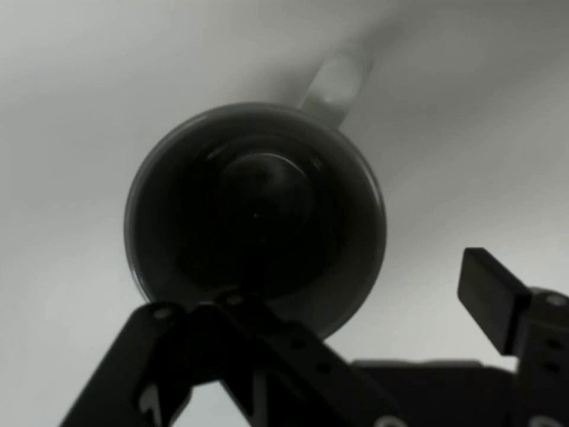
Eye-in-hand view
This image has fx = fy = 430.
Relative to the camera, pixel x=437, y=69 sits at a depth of 9.8 in.
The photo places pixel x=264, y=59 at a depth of 9.7 in.
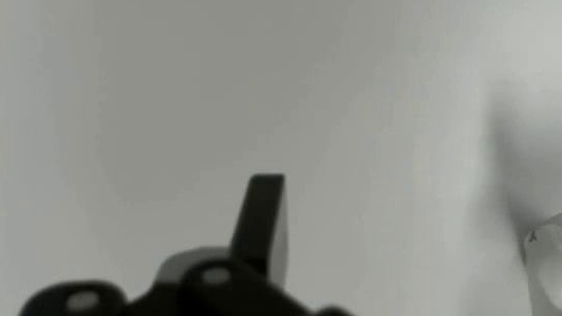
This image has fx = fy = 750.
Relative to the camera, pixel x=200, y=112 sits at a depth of 17.7 in.
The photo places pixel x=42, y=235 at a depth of 20.0 in.
